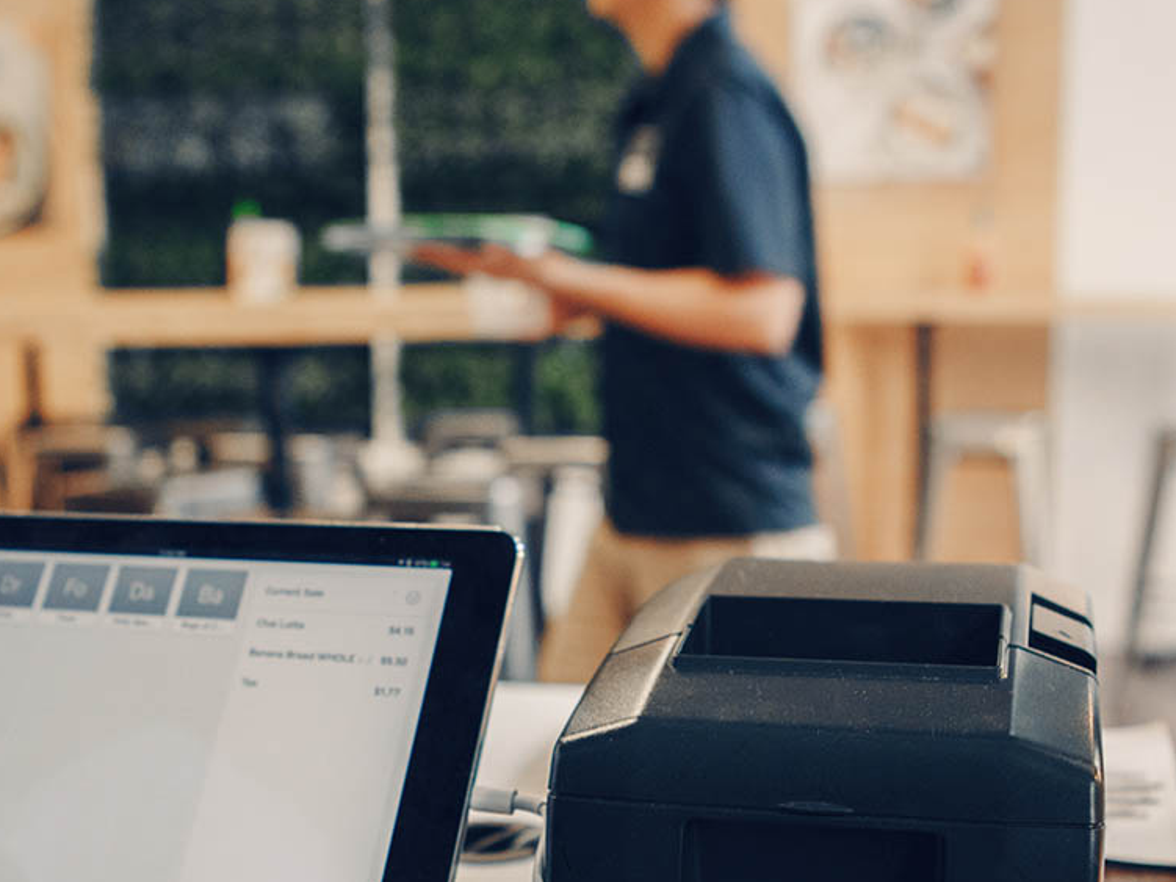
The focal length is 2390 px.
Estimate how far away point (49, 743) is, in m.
0.72
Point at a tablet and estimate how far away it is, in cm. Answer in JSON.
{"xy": [154, 773], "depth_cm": 70.4}
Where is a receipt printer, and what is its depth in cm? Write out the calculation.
Position in the image: (835, 799)
Opposite edges: (548, 827), (1098, 776)
Span in the image = √((1098 − 548)² + (827 − 776)²) = 552 px
Real span ≈ 14.9 cm
Distance from the camera = focal length × real span / span in the image = 2390 × 14.9 / 552 = 64.5 cm
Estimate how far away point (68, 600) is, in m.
0.74
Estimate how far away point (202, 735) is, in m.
0.70
